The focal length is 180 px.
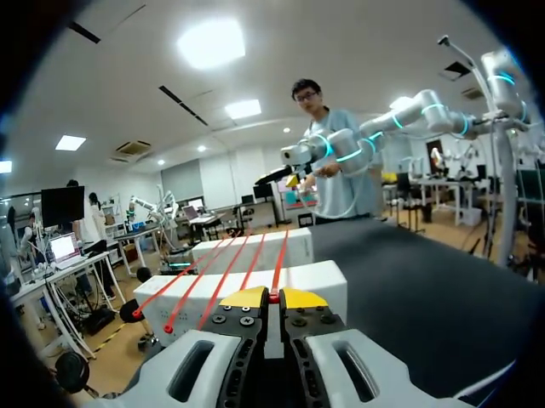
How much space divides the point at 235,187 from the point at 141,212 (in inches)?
117.66

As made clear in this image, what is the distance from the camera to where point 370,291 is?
28.4cm

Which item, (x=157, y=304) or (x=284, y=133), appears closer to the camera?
(x=157, y=304)

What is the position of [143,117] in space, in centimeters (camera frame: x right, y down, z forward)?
(-217.2, -151.4, 205.5)

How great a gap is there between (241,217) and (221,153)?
2090mm

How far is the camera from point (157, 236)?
394.3cm

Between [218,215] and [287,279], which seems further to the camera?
[218,215]

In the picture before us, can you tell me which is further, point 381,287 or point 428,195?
point 428,195

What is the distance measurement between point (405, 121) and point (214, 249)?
938 mm

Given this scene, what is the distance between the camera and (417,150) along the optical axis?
437.9cm

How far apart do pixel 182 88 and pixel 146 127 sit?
4.161 feet

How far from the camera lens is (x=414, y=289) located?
9.26 inches

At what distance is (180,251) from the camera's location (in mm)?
2483

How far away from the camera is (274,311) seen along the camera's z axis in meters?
0.166

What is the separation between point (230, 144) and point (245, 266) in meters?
4.854

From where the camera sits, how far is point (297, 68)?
194.1 cm

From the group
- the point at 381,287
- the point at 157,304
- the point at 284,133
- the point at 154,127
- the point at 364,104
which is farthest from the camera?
the point at 284,133

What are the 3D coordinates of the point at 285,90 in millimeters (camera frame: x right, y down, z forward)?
(155, -2041, 2582)

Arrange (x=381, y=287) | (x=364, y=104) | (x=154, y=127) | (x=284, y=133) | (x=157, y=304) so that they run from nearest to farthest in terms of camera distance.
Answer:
(x=157, y=304)
(x=381, y=287)
(x=154, y=127)
(x=364, y=104)
(x=284, y=133)

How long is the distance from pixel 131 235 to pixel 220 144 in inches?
129.00

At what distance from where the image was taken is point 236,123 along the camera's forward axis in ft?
11.841

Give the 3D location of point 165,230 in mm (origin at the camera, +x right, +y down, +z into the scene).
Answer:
(-1899, 354, 2664)

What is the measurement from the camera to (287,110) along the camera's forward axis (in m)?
3.425
